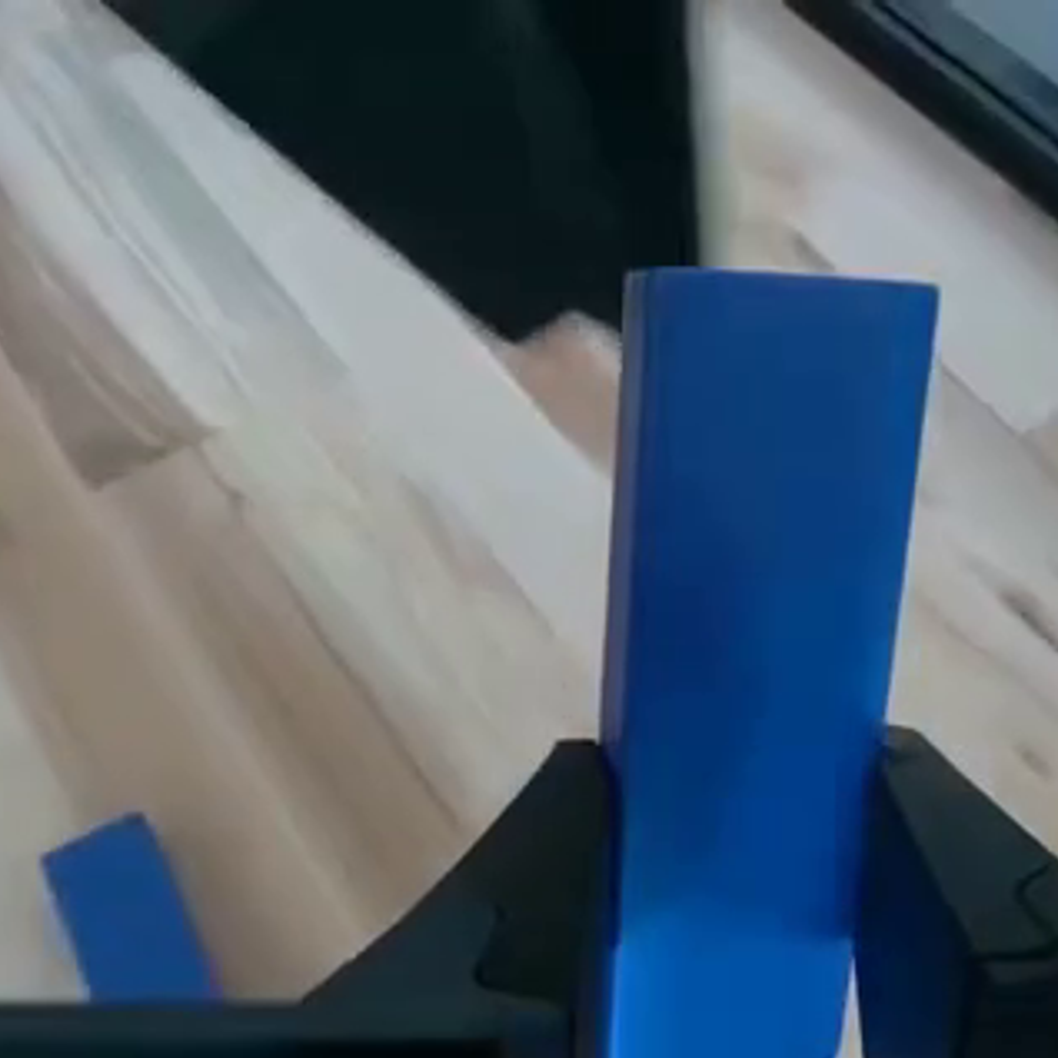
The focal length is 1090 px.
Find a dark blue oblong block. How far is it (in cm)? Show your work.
Position in the image: (773, 360)
Edges: (606, 666), (885, 687)
Apparent size = √((885 - 606)² + (687 - 666)²) = 280 px
Real size ≈ 2.4 cm
Distance = focal length × real size / apparent size = 1090 × 2.4 / 280 = 9.3 cm
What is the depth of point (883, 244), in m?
0.41
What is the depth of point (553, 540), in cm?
32.9
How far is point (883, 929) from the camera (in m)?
0.07
